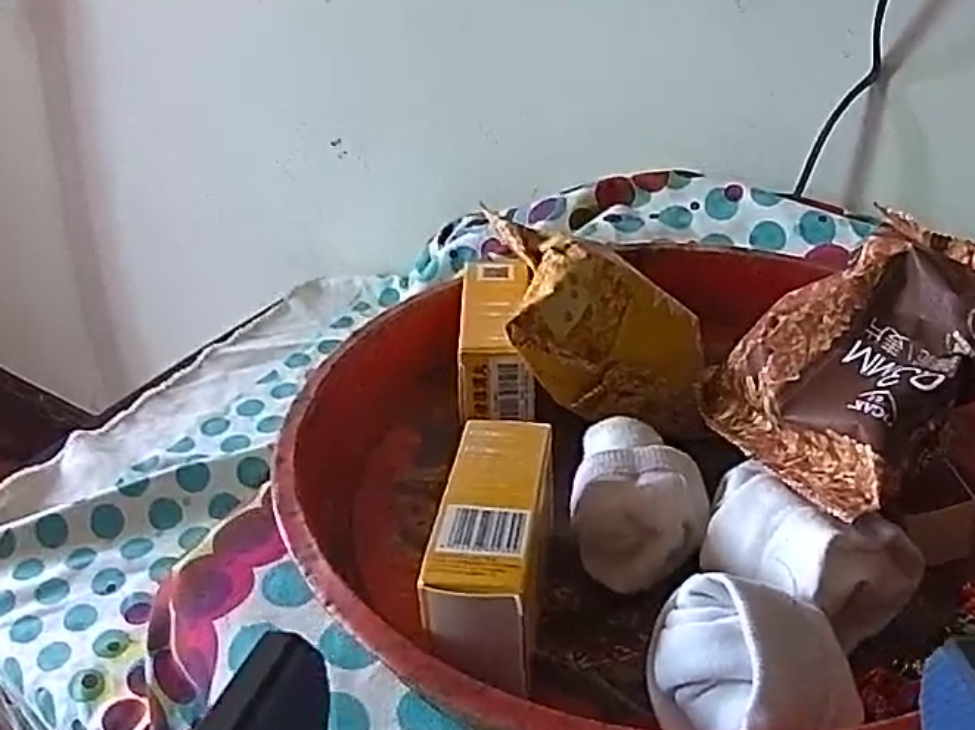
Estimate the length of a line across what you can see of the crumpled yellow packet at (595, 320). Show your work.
Real size ≈ 6.8 cm
Opposite edges: (553, 401), (627, 262)
Apparent size = sqrt((627 - 553)^2 + (401 - 262)^2) = 157 px
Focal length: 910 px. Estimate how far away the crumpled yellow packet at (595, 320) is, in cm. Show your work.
Distance from the camera = focal length * real size / apparent size = 910 * 6.8 / 157 = 39.4 cm
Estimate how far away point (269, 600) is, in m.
0.304
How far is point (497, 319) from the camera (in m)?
0.382
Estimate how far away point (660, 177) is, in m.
0.626
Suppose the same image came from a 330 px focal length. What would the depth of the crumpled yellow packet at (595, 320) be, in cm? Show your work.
Distance from the camera = focal length * real size / apparent size = 330 * 6.8 / 157 = 14.3 cm
